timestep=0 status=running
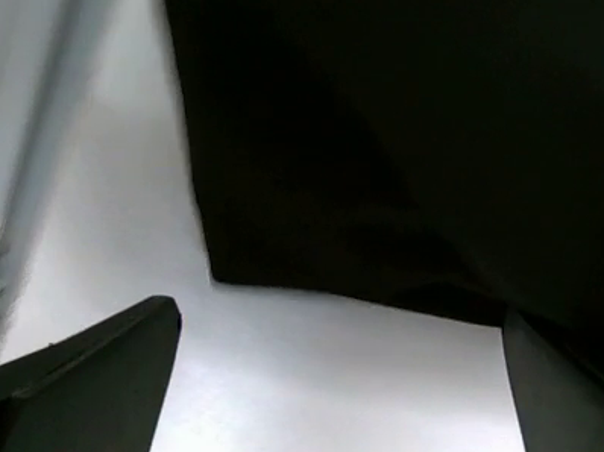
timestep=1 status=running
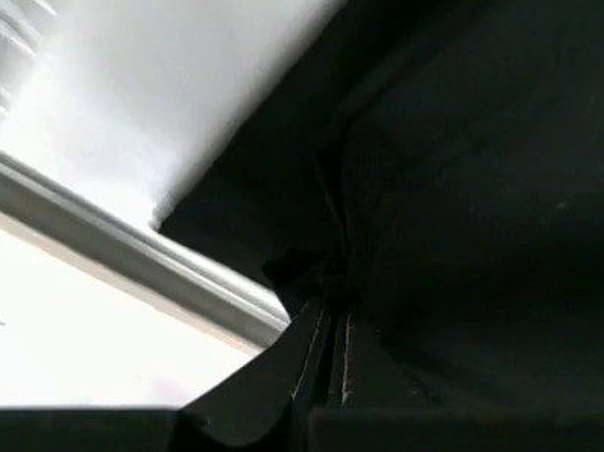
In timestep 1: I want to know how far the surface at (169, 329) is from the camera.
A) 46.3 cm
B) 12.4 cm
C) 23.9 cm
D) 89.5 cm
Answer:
C
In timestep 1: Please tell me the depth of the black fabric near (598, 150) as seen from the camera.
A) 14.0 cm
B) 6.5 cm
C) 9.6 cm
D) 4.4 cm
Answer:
A
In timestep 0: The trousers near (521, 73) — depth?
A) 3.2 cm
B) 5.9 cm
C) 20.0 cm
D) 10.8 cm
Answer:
D
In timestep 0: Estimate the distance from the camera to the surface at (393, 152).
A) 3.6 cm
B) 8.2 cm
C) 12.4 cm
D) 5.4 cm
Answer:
C
